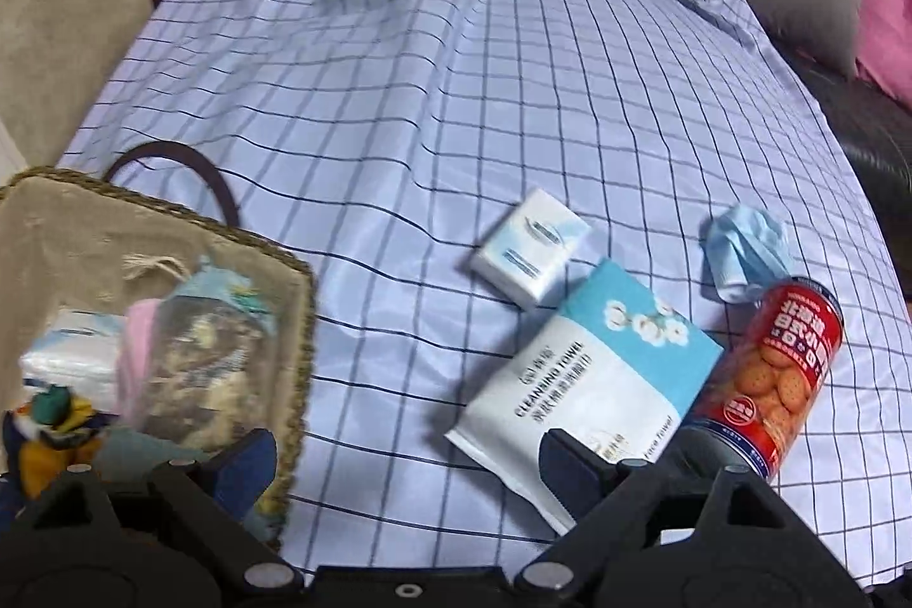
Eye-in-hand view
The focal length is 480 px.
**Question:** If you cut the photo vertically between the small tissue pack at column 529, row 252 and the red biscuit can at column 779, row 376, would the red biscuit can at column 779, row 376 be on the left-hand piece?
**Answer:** no

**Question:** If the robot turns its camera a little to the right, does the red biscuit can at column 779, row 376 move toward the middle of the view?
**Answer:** yes

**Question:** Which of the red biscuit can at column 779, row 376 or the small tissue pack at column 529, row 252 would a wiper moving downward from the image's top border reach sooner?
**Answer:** the small tissue pack

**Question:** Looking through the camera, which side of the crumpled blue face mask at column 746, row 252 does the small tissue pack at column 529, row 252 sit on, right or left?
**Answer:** left

